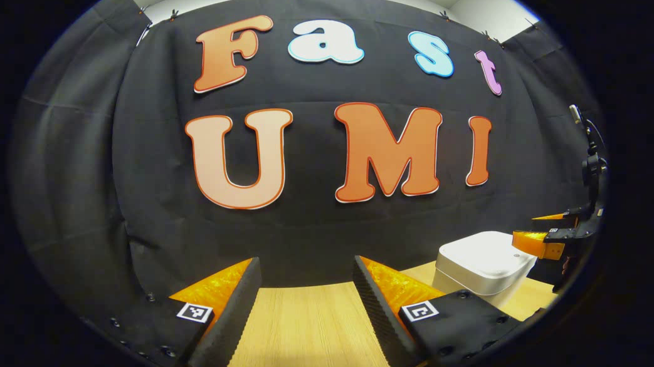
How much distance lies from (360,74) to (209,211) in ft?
2.09

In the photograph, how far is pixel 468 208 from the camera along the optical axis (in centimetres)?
64.6

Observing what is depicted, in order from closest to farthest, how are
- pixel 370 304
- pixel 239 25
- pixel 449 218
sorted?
pixel 370 304
pixel 239 25
pixel 449 218

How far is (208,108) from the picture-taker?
443mm

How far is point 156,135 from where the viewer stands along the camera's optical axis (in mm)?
393

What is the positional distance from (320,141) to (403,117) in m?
0.27

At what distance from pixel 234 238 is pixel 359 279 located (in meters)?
0.50

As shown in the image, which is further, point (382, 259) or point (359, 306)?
point (382, 259)

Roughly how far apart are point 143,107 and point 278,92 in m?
0.41

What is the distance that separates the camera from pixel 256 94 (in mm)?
463

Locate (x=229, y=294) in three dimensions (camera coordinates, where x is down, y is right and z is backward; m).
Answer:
(0.069, -0.050, -0.084)

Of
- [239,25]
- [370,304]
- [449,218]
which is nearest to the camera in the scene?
[370,304]

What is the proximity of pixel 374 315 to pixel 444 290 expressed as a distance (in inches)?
14.34

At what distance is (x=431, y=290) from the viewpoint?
0.09 meters

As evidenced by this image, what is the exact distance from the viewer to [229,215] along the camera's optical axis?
506mm

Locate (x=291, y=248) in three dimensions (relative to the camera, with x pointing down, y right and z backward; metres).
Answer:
(0.219, -0.101, -0.557)

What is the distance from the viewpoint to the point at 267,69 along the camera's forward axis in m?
0.46

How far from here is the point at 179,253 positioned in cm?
46.2

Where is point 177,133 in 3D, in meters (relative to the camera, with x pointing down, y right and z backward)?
(-0.157, -0.419, -0.436)

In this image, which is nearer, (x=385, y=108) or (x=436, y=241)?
(x=385, y=108)

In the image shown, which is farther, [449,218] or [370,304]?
[449,218]

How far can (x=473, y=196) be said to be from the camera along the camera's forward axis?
2.112ft

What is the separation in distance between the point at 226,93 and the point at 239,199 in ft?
1.10
